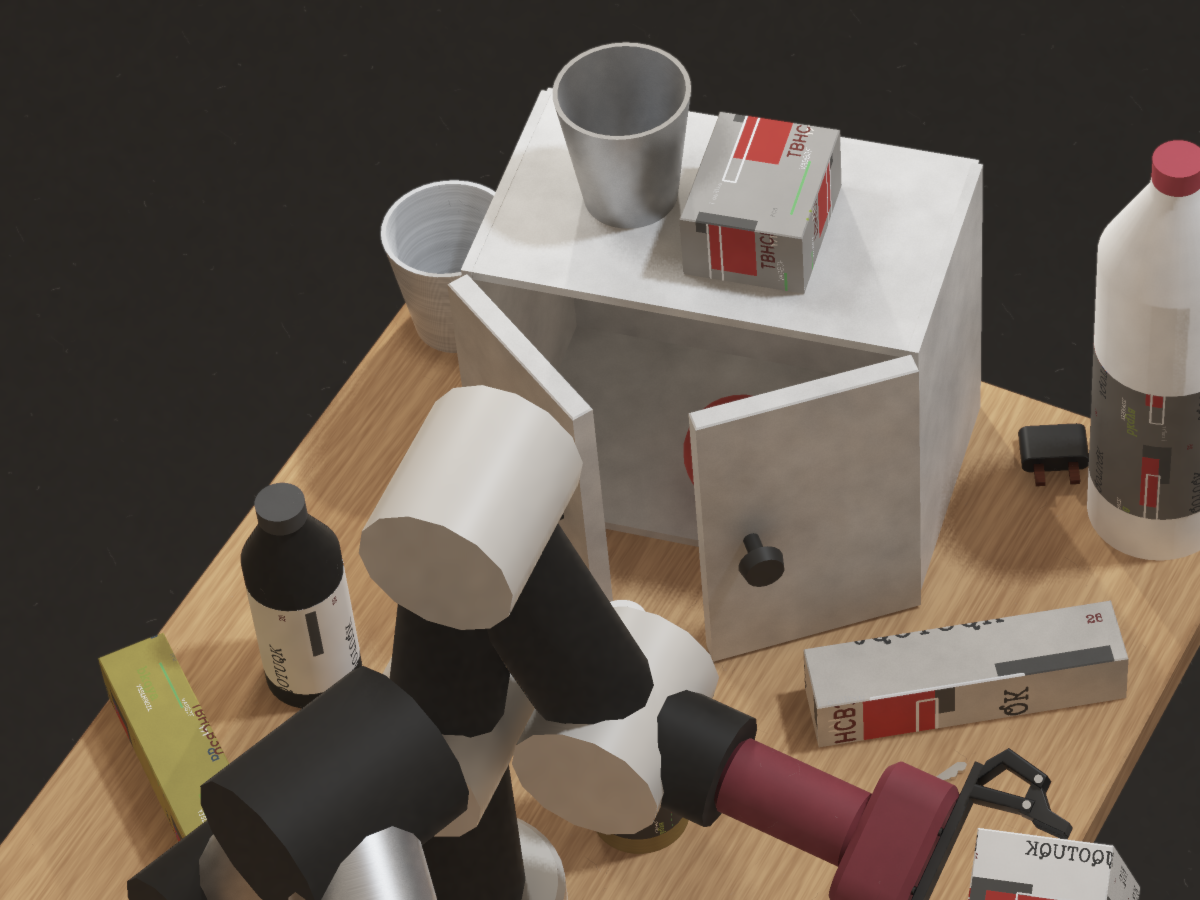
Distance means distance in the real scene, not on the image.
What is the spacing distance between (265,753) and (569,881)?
425 mm

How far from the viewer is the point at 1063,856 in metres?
1.952

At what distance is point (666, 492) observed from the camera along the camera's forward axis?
2.475m

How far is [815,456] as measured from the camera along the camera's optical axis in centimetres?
227.1

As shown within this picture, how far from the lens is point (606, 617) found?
203.4 cm

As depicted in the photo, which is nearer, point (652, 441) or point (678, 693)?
point (678, 693)

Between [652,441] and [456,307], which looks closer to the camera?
[456,307]

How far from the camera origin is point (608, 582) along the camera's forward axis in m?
2.359

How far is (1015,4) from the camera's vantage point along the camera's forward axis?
13.300 ft

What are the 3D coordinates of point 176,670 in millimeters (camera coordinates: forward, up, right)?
(2364, -135, -259)

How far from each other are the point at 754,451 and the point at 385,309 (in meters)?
1.613

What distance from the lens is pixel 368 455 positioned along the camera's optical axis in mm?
2522

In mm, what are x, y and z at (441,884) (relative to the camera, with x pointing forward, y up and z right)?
(2201, -247, -90)

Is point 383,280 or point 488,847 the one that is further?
point 383,280

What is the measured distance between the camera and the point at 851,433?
7.432 ft

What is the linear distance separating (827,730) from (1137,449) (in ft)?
0.834

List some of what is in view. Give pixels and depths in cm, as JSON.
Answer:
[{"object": "bottle", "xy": [1149, 367], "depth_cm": 228.7}, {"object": "box", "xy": [965, 673], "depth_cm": 232.2}]

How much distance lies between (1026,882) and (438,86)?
2198 mm
